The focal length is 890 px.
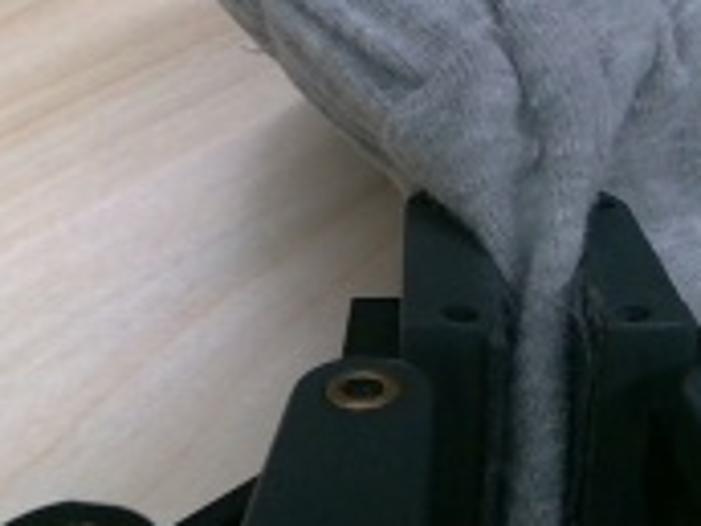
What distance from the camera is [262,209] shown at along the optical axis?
0.148m

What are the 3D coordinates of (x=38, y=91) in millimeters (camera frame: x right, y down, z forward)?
(-53, -30, 156)

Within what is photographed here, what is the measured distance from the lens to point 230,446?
0.438 ft

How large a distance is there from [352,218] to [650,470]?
7.9 centimetres

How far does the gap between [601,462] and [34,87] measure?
12.0 cm

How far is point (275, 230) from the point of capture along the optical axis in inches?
5.78

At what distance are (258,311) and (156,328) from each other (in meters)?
0.016

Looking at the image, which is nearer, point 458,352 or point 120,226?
point 458,352

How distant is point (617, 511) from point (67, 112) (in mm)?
115

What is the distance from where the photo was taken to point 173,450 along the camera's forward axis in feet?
0.438

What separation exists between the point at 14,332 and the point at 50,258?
13mm

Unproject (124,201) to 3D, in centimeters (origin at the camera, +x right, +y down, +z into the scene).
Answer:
(-3.7, -1.0, 14.9)

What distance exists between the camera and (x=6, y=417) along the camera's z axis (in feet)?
0.444

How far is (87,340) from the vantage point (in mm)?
140

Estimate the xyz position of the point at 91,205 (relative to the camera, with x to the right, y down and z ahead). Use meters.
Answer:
(-0.042, -0.010, 0.148)

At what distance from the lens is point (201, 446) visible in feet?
0.438

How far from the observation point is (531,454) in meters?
0.087

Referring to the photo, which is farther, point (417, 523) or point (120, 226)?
point (120, 226)

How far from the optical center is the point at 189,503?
13.1 centimetres
